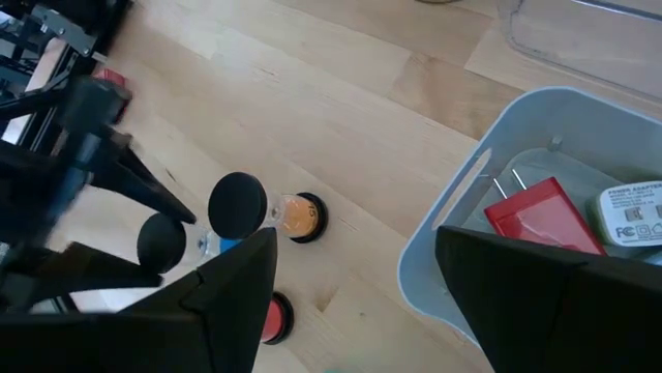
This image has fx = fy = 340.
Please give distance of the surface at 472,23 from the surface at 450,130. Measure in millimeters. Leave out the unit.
92
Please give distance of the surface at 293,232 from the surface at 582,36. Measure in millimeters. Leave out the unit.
260
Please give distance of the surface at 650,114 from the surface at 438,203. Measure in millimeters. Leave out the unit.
157
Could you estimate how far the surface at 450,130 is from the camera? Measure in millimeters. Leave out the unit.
266
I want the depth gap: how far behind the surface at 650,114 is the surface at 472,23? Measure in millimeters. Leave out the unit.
62
